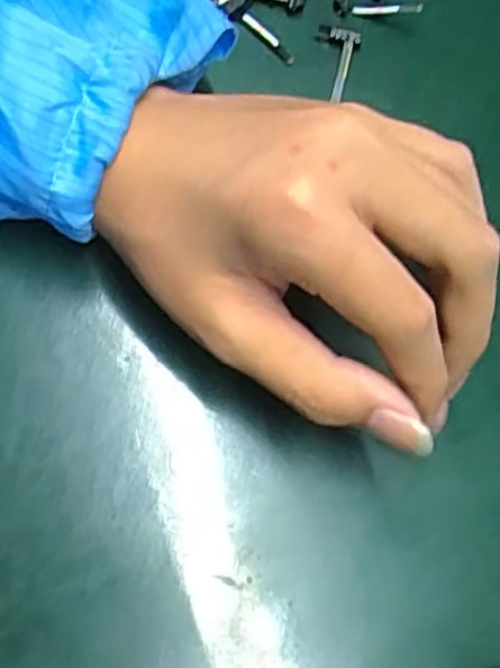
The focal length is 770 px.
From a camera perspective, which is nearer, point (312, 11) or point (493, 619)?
point (493, 619)

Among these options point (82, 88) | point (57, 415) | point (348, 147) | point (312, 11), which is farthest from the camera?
point (312, 11)

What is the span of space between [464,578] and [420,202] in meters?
0.12

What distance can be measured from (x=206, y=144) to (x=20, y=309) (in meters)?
0.09

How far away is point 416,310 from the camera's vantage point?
0.671ft

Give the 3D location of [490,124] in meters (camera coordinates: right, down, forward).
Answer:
(0.095, -0.084, 0.311)

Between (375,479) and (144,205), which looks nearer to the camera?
(144,205)

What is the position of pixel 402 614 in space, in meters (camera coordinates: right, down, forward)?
(0.046, 0.085, 0.240)

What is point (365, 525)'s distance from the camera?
0.813 ft

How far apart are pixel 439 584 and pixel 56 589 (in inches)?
4.60

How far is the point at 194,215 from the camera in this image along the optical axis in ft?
0.68

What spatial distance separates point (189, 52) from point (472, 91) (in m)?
0.13

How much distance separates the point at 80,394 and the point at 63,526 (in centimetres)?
4.3

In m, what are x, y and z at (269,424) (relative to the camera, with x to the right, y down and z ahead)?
(0.006, 0.030, 0.257)

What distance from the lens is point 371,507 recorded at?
0.25m

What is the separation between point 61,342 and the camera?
0.26m

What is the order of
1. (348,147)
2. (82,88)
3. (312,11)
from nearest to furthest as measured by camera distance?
(348,147) → (82,88) → (312,11)

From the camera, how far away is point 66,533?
23.5cm

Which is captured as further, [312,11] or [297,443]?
[312,11]

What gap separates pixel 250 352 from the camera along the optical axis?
21.8 cm

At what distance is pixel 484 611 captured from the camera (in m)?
0.24

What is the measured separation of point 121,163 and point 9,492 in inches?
4.20

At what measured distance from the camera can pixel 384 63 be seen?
1.022 feet
